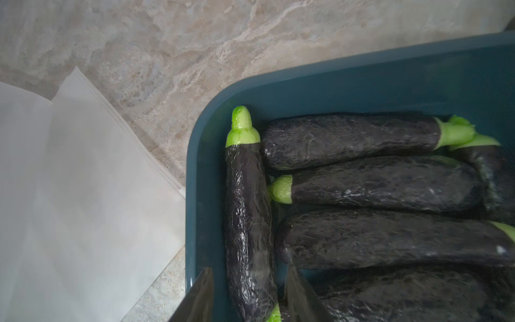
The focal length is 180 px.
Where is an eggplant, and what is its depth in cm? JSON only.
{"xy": [435, 183], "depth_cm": 12.8}
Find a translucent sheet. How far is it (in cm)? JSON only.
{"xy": [106, 229], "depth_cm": 20.7}
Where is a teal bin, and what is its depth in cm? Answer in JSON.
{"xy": [453, 76], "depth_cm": 12.6}
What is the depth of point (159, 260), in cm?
19.3
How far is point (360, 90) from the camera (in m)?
0.138
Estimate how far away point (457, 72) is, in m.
0.123
